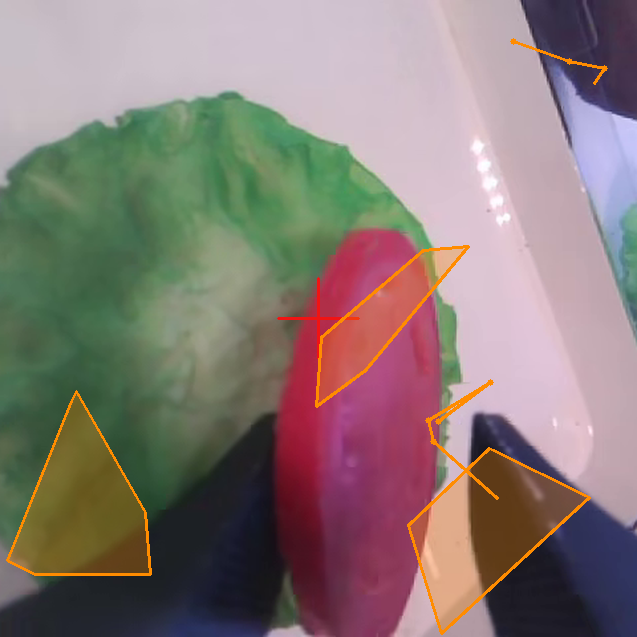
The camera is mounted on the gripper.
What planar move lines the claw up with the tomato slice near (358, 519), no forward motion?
Left by 0.5 cm, down by 0.3 cm
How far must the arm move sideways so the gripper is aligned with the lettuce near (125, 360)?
Left by 5.1 cm
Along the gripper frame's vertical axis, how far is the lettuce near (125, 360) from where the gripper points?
Up by 1.0 cm
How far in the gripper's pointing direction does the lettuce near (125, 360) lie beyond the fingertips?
1.4 cm
